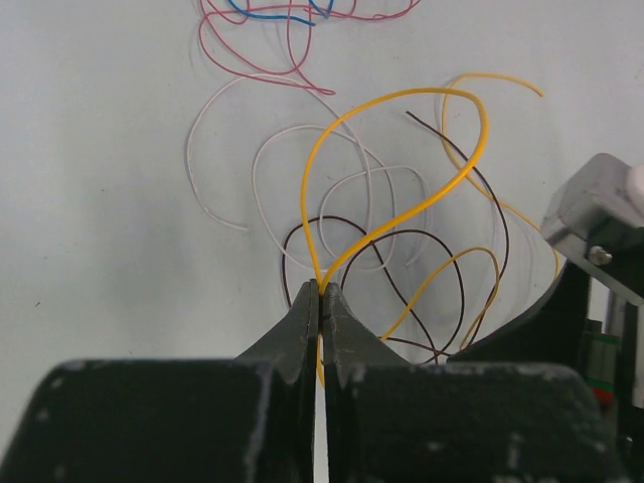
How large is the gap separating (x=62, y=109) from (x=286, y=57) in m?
0.141

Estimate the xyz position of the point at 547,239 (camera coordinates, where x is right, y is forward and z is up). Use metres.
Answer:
(0.075, 0.131, 0.002)

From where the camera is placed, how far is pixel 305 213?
0.865 ft

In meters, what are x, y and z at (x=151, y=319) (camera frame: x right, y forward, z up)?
(-0.105, 0.236, -0.045)

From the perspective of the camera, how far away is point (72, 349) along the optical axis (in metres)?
0.222

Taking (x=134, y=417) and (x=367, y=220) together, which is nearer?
(x=134, y=417)

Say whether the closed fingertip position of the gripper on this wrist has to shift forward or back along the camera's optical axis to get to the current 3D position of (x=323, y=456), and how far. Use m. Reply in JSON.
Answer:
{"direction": "back", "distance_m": 0.043}

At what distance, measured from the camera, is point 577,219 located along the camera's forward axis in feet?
0.404

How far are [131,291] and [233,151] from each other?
0.107 metres

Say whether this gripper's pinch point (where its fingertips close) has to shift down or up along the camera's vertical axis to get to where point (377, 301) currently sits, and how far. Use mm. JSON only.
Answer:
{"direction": "down", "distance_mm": 23}

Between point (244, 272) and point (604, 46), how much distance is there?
0.391 meters

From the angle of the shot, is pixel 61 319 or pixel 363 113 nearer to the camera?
pixel 61 319

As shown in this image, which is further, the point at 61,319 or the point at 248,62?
the point at 248,62

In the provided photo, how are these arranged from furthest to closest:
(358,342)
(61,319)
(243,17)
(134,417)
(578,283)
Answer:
1. (243,17)
2. (61,319)
3. (578,283)
4. (358,342)
5. (134,417)

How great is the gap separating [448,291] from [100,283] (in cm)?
23.9

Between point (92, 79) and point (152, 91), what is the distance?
0.108ft

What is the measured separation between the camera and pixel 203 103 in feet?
0.816

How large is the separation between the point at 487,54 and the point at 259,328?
0.931 feet

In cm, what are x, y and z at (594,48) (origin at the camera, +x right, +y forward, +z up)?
(25.0, 36.2, 18.2)

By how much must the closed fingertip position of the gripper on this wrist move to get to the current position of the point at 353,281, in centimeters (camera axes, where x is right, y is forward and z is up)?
(2.2, 12.9, -0.8)

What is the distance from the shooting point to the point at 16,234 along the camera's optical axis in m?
0.215

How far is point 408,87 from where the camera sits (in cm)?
29.7

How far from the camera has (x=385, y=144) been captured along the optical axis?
0.290 m

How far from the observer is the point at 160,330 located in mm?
237

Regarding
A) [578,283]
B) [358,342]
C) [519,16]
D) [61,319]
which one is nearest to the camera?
[358,342]

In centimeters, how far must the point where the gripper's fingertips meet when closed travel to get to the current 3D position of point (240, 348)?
12.6

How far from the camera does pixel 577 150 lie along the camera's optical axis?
352 mm
